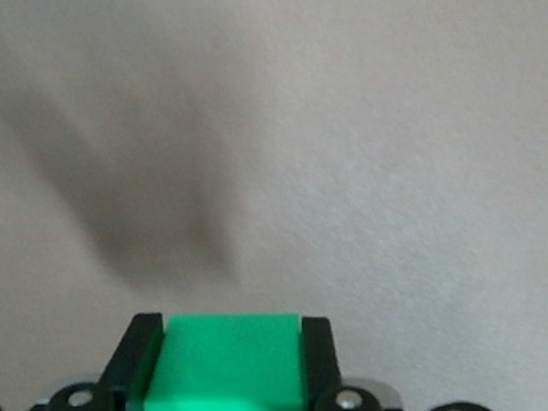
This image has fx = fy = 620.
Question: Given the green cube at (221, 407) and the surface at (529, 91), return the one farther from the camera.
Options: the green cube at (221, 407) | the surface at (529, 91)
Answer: the surface at (529, 91)

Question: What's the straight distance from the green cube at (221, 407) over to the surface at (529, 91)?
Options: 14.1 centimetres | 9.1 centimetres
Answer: 14.1 centimetres

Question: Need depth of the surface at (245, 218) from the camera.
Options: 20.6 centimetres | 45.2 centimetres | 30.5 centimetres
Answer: 20.6 centimetres

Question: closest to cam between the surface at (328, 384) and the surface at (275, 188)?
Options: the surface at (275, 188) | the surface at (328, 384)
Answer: the surface at (328, 384)

